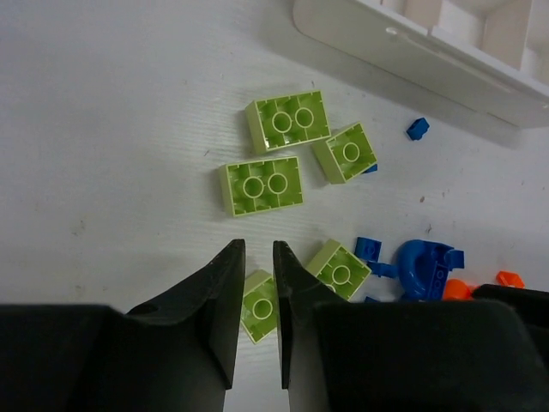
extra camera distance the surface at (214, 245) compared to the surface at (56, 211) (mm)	33
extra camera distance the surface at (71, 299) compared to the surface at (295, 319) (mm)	126
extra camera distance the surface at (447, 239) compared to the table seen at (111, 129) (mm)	98
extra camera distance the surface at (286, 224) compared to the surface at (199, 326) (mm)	170
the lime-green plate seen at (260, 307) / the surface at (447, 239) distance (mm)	183
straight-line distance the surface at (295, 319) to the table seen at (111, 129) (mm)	177
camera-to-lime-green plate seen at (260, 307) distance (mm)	208
